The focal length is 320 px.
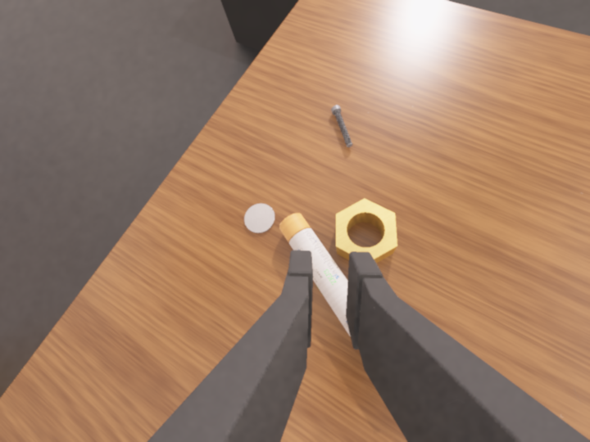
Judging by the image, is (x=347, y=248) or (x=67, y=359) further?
(x=67, y=359)

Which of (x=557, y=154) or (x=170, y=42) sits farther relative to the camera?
(x=170, y=42)

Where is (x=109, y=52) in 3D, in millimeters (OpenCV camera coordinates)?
(-951, -863, 1660)

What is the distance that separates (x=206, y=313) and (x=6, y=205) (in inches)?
66.83

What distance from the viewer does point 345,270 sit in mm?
225

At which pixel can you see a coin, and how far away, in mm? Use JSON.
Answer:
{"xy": [259, 218], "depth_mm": 246}

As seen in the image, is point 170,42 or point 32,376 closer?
point 32,376

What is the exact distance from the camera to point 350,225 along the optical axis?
0.749 feet

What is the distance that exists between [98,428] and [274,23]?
1440 mm

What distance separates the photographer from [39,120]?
5.144 feet

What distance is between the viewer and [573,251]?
20.8 cm

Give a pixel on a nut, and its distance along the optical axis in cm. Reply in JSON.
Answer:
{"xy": [371, 217], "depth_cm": 22.1}

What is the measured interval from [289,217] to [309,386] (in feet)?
0.359

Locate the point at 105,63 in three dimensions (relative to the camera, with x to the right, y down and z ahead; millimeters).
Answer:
(-958, -797, 1638)

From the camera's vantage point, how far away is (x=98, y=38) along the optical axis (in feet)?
5.617

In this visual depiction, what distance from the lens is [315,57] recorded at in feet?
0.964

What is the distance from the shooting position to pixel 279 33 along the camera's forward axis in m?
0.311

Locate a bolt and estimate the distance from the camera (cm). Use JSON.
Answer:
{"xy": [342, 124], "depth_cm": 25.9}

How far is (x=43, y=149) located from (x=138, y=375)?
171.6 cm

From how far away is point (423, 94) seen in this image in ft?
0.866
